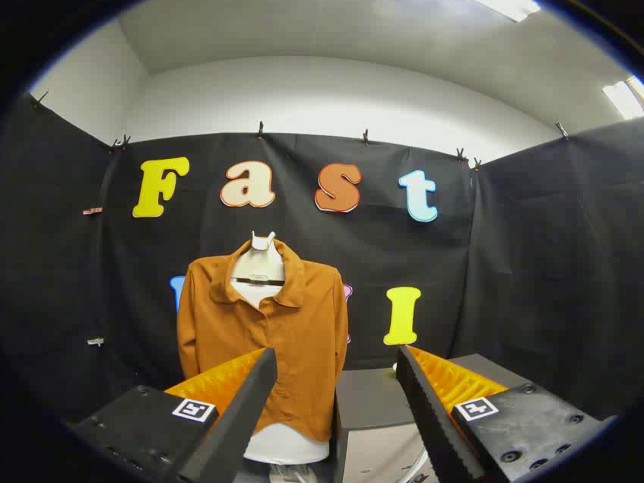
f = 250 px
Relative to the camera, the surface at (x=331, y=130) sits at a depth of 1107 mm.
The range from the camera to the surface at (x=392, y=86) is 1233 mm.
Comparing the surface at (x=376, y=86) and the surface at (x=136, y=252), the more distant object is the surface at (x=376, y=86).
